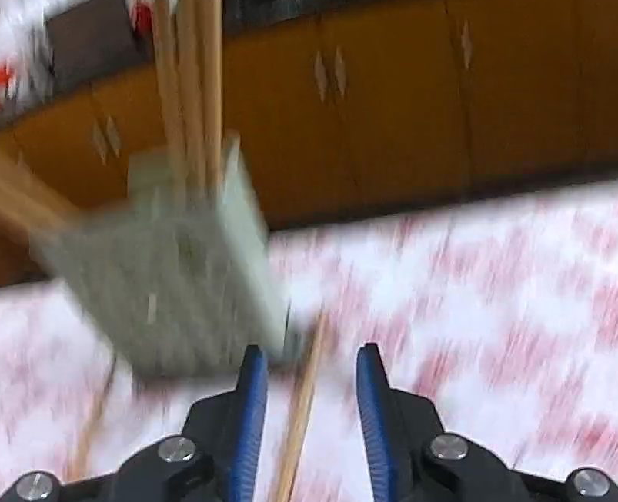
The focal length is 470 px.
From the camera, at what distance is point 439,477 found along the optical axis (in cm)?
7.6

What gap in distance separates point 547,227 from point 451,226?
8.6 centimetres

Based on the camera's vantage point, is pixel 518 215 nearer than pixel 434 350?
No

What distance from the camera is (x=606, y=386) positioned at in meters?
0.232

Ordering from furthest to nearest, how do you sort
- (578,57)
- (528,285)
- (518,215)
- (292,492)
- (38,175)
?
(38,175) > (578,57) > (518,215) > (528,285) > (292,492)

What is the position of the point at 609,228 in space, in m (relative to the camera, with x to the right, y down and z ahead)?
(0.256, -0.018, 0.344)

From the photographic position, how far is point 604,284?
298 millimetres

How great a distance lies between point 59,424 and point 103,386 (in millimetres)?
50

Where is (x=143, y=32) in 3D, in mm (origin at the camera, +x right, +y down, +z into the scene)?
(-678, -891, 1705)

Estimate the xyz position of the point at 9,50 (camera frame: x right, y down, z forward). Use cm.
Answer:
(-137.9, -91.9, 171.5)

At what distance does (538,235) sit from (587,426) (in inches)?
7.38

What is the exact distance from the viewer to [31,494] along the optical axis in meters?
0.066

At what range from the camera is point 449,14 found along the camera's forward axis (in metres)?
1.183

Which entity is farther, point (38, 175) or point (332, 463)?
point (38, 175)

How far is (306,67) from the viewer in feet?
4.283

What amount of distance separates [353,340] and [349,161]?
1200 mm

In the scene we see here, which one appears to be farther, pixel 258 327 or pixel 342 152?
pixel 342 152

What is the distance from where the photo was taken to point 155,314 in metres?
0.282

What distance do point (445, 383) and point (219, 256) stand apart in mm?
154

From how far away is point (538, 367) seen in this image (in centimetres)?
26.2

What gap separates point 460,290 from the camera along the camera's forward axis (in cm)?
33.7

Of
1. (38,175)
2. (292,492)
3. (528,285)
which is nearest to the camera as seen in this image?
(292,492)

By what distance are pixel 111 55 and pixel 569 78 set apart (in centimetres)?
162.2
